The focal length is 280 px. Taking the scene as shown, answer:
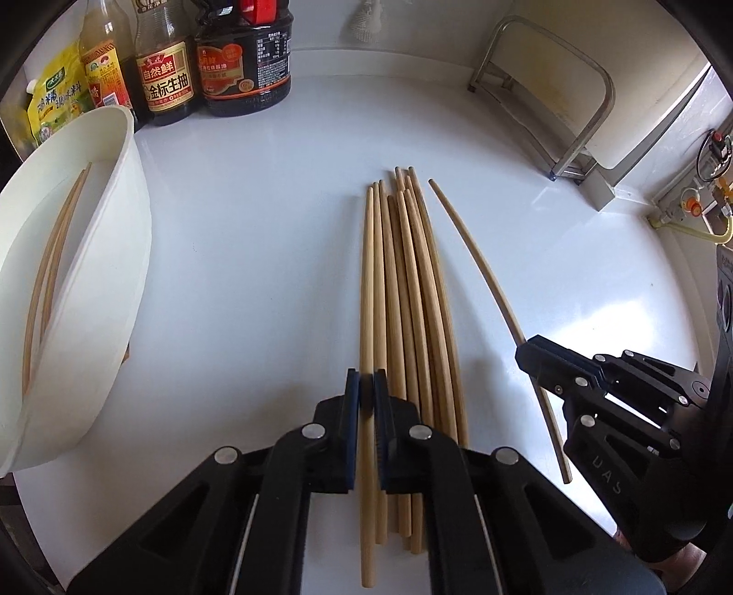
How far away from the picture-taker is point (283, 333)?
0.150 metres

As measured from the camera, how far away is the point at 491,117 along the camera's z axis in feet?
0.979

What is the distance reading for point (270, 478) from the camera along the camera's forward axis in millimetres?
57

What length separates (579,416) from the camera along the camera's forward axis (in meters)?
0.084

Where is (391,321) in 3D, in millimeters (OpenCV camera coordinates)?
(14, 9, 157)

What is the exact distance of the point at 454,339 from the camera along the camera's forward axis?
0.520 ft

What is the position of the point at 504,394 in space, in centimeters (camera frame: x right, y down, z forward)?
(8.9, 5.6, 15.8)

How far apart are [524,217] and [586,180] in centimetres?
19.1

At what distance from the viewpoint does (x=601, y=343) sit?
190 millimetres

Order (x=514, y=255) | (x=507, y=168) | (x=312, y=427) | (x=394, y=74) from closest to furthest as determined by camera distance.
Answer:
(x=312, y=427) → (x=514, y=255) → (x=507, y=168) → (x=394, y=74)

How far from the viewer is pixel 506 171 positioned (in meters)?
0.247

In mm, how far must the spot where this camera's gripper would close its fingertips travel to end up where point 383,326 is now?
35

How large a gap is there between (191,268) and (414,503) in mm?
191

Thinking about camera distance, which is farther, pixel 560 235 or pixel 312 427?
pixel 560 235

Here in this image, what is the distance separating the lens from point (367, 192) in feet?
0.637

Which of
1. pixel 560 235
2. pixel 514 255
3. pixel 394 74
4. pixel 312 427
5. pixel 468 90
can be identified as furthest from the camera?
pixel 468 90

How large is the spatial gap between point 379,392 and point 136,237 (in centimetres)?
15.0

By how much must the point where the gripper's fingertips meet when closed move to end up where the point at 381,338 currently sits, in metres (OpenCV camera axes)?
(0.009, -0.018, 0.021)

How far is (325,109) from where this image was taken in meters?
0.237

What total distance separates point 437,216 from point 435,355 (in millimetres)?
109

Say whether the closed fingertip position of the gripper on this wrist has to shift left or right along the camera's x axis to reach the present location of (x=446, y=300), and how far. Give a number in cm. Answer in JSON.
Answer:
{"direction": "right", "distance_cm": 5.0}

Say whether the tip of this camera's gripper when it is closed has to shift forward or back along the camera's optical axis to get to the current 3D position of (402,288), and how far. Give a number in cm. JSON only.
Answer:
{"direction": "forward", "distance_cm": 3.7}

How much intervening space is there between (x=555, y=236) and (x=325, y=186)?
219mm

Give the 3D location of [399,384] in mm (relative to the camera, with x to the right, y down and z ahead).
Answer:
(18, 40, 141)

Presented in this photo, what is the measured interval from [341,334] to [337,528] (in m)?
0.111

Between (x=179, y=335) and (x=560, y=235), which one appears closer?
(x=179, y=335)

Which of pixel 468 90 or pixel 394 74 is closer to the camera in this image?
pixel 394 74
